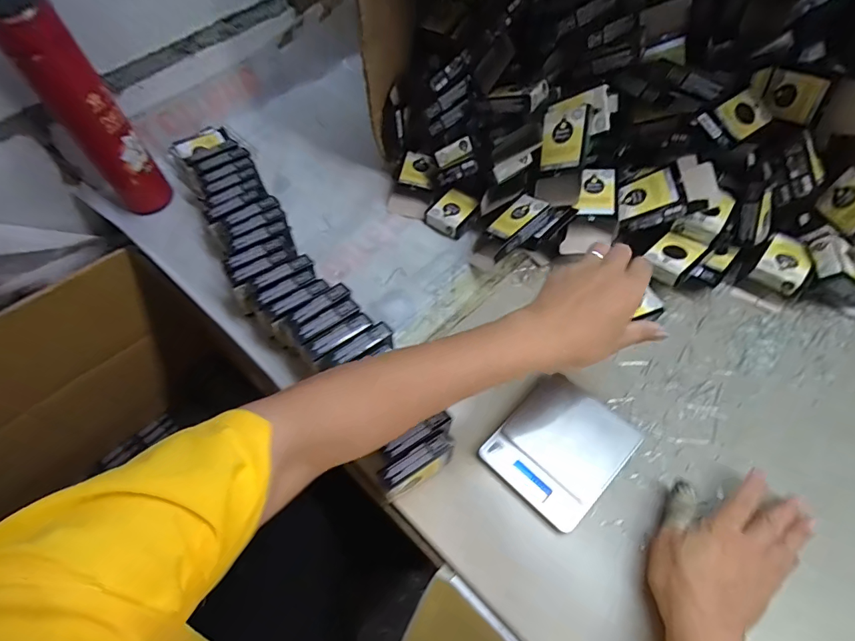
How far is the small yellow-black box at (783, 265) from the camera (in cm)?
47.0
